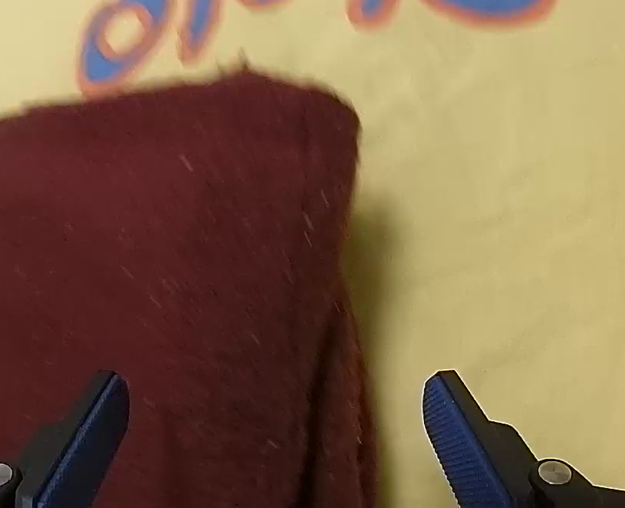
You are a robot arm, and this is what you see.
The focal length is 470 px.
Is there a yellow cloth in view?
Answer: Yes.
